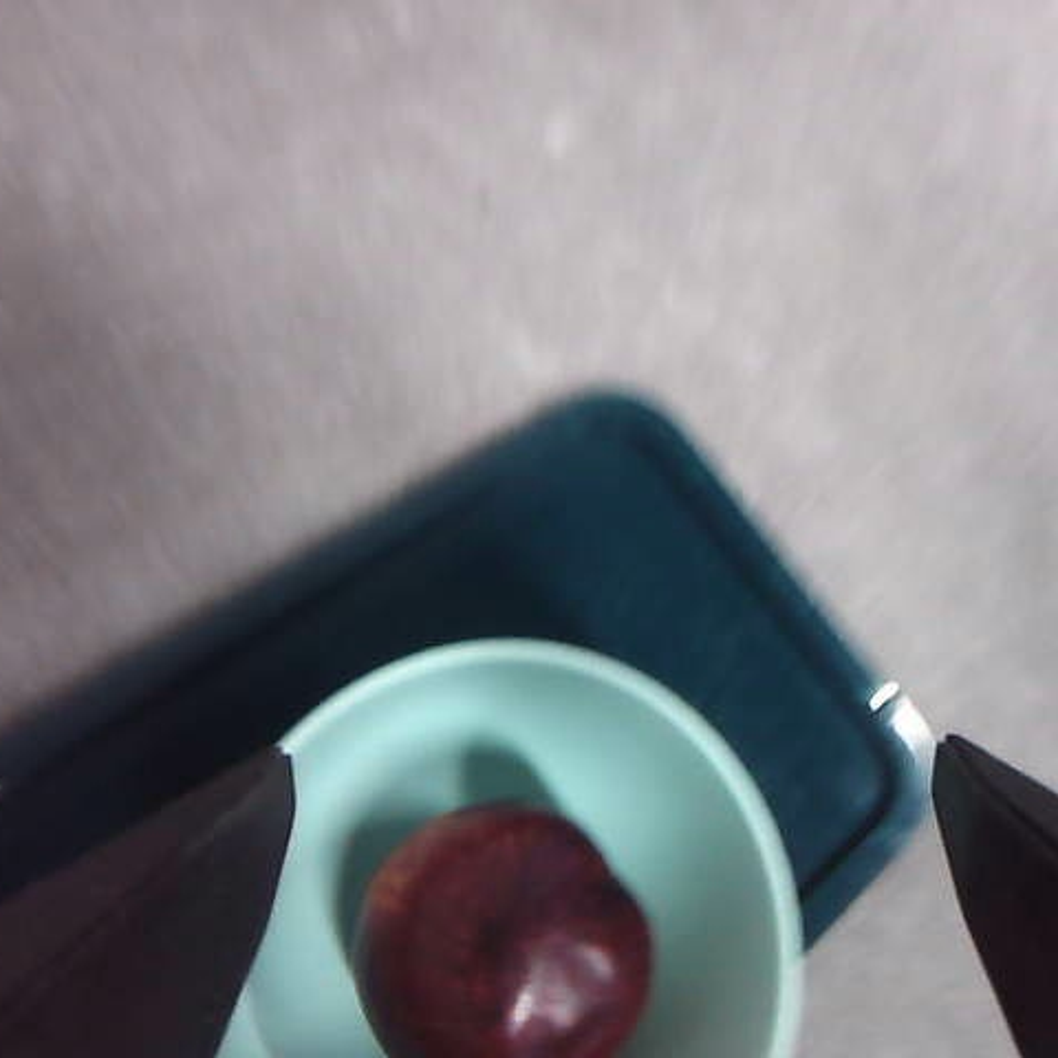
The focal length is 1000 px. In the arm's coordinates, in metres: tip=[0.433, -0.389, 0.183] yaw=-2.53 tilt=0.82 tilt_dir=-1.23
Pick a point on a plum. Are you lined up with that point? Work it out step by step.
Plum: at (503, 933)
Going straight down, the gripper lands at: (498, 857)
Error right in the picture ≈ 0.001 m
Error up in the picture ≈ -0.014 m
Picture right, in the arm's axes = (cos(yaw), sin(yaw)) = (cos(-2.53), sin(-2.53)) = (-0.819, -0.574)
Picture up, in the arm's axes = (-sin(yaw), cos(yaw)) = (0.574, -0.819)
Move = error right × picture right + error up × picture up = 0.001 × (-0.819, -0.574) + (-0.014) × (0.574, -0.819) = (-0.009, 0.011) m
Goal = tip + move = (0.433, -0.389) + (-0.009, 0.011) = (0.424, -0.378) m
Distance to move = √((-0.009)² + 0.011²) = 0.014 m
Lined up (within 0.02 m)? 0.014 < 0.02, so yes
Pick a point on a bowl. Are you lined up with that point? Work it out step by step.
Bowl: at (735, 818)
Going straight down, the gripper lands at: (498, 857)
Error right in the picture ≈ 0.055 m
Error up in the picture ≈ 0.011 m
Picture right, in the arm's axes = (cos(yaw), sin(yaw)) = (cos(-2.53), sin(-2.53)) = (-0.819, -0.574)
Picture up, in the arm's axes = (-sin(yaw), cos(yaw)) = (0.574, -0.819)
Move = error right × picture right + error up × picture up = 0.055 × (-0.819, -0.574) + 0.011 × (0.574, -0.819) = (-0.039, -0.041) m
Goal = tip + move = (0.433, -0.389) + (-0.039, -0.041) = (0.394, -0.430) m
Distance to move = √((-0.039)² + (-0.041)²) = 0.057 m
Lined up (within 0.02 m)? 0.057 ≥ 0.02, so no
